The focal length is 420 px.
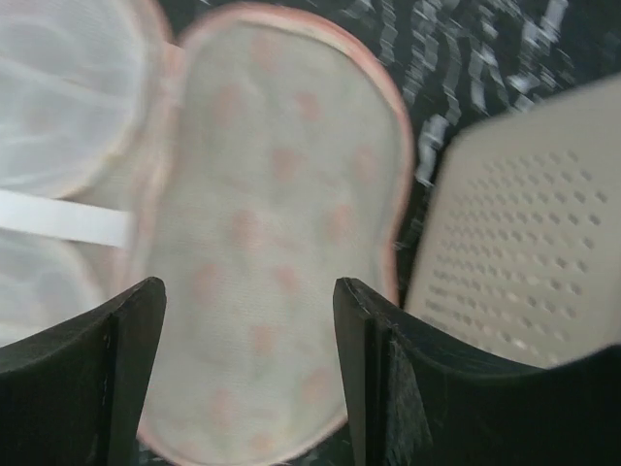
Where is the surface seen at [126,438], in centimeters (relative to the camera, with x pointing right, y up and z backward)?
(-4.7, -5.2, -10.2)

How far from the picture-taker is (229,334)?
0.291 meters

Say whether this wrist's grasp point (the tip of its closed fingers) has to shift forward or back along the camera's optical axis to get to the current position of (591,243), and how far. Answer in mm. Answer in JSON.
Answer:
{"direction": "forward", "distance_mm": 37}

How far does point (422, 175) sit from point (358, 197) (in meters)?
0.054

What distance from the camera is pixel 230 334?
0.956ft

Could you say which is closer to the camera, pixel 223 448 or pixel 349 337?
pixel 349 337

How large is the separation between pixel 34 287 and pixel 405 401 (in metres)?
0.260

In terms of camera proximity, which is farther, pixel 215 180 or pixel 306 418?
pixel 306 418

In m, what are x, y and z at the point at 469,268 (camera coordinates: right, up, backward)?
(0.095, -0.021, -0.263)

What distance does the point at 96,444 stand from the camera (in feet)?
0.272

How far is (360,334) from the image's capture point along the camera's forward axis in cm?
11.2

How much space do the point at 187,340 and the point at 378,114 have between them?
8.32 inches

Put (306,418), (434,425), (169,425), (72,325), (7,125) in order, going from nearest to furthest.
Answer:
(434,425) → (72,325) → (7,125) → (169,425) → (306,418)

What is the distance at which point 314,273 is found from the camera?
0.307 meters

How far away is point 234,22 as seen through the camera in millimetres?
279

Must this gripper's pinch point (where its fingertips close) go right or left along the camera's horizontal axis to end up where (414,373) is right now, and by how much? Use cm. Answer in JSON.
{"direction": "right", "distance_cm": 4.0}

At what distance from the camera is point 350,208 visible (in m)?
0.312

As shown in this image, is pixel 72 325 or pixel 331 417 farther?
pixel 331 417

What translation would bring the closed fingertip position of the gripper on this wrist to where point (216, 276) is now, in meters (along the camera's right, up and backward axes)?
(-0.043, -0.011, -0.139)

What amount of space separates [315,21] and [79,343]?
0.279m

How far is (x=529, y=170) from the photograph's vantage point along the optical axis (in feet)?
0.781

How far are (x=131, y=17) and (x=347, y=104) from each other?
0.155 metres

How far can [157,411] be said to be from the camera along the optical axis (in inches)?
11.01

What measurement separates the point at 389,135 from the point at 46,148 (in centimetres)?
23.4

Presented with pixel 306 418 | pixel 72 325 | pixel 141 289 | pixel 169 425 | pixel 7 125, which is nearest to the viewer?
pixel 72 325

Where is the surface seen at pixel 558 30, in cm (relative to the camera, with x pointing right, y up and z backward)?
(19.5, 16.0, -35.1)

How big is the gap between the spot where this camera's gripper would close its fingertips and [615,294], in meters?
0.139
